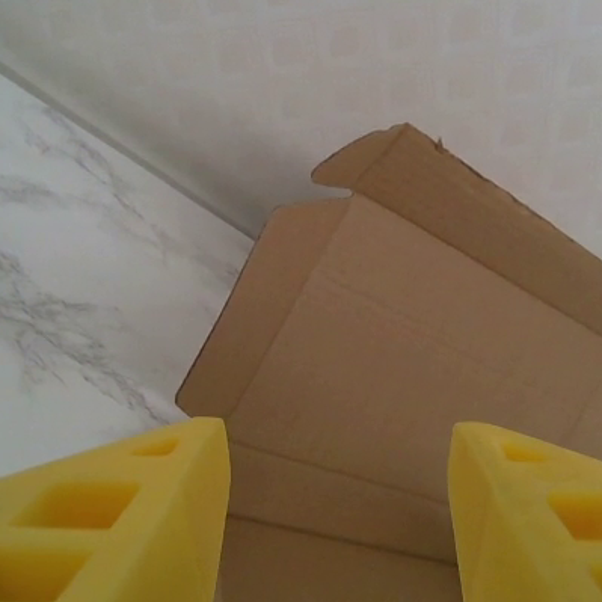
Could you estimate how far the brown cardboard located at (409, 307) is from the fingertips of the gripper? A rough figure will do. The fingertips are 26cm from the brown cardboard located at (409, 307).
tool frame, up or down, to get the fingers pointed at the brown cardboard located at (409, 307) For pointing at the brown cardboard located at (409, 307), the required vertical shift in the end effector's frame is down.
